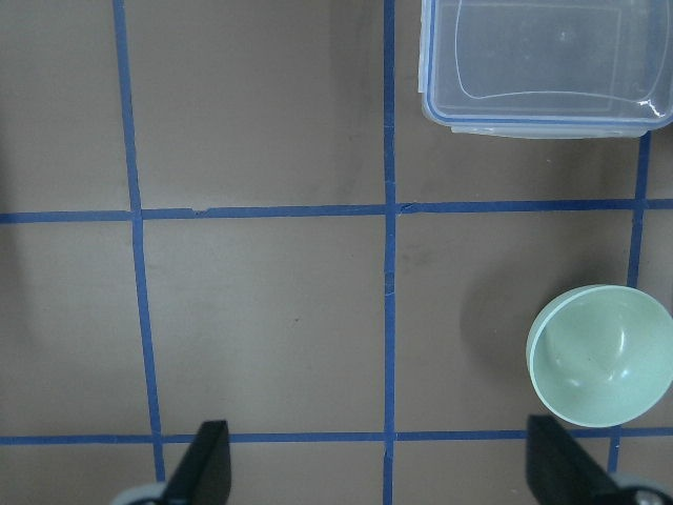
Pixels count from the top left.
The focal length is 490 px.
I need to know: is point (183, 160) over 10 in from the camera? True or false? true
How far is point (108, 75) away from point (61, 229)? 156 mm
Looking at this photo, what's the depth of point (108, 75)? 448 mm
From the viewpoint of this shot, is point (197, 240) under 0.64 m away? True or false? true
